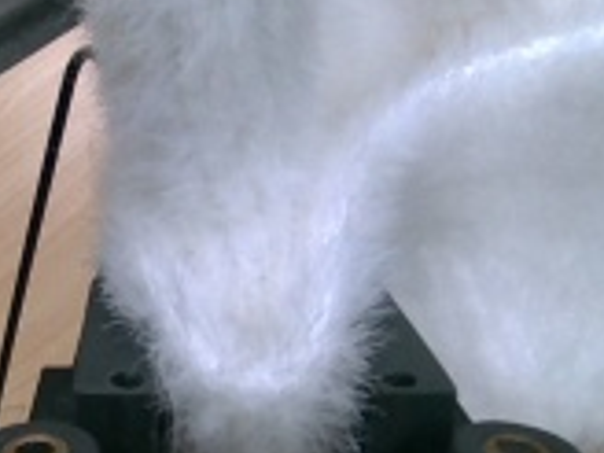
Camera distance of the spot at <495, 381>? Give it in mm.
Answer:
roughly 123 mm
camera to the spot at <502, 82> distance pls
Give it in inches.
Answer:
roughly 4.4 in
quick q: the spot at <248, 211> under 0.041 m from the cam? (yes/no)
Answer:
no
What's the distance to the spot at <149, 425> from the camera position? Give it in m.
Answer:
roughly 0.076 m
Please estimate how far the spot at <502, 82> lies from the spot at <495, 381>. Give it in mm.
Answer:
roughly 43 mm
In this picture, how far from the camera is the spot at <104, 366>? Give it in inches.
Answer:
roughly 3.1 in
